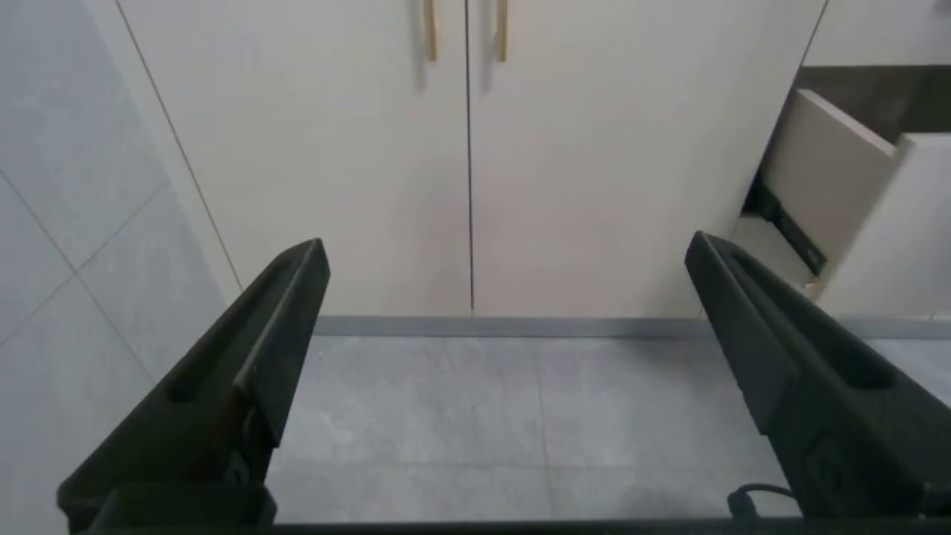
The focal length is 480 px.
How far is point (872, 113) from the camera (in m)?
0.620
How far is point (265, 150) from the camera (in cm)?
65.8
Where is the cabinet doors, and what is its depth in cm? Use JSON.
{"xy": [476, 149], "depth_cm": 65.8}
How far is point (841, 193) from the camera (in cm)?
53.7
